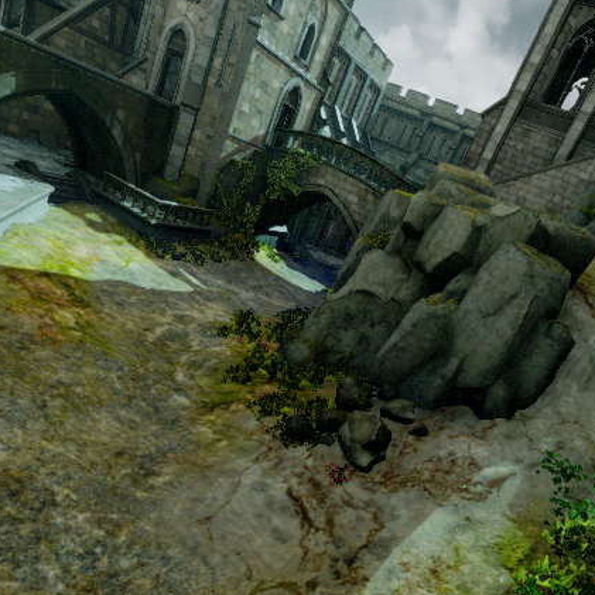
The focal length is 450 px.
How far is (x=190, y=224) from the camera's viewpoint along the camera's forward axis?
23.7 meters

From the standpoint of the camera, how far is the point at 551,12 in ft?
73.0

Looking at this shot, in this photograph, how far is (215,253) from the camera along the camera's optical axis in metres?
23.7

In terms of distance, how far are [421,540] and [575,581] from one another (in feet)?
8.01

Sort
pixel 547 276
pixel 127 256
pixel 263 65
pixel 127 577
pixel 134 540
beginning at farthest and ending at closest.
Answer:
pixel 263 65, pixel 127 256, pixel 547 276, pixel 134 540, pixel 127 577

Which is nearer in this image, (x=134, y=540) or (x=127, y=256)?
(x=134, y=540)

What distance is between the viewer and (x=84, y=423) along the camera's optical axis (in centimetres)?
928

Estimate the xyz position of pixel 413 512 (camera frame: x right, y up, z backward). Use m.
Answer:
(2.11, -3.90, -7.69)

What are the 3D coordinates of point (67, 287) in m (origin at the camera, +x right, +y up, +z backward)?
(-6.71, 0.20, -14.01)

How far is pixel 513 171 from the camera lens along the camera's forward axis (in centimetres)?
2354

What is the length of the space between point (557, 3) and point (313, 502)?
25567 millimetres

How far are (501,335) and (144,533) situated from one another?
788 centimetres

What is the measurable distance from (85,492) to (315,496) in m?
3.98

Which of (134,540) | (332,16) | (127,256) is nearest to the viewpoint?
(134,540)

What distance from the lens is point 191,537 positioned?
738cm

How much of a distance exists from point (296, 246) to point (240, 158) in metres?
10.8

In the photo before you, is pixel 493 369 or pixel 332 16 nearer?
pixel 493 369

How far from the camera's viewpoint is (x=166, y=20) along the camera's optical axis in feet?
86.0

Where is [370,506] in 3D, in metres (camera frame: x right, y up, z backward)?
(1.37, -3.87, -7.91)

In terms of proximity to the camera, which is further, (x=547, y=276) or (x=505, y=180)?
(x=505, y=180)

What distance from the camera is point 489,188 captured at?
16.3 m

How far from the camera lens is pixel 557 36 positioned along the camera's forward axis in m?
22.2

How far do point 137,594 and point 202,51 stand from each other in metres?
24.8
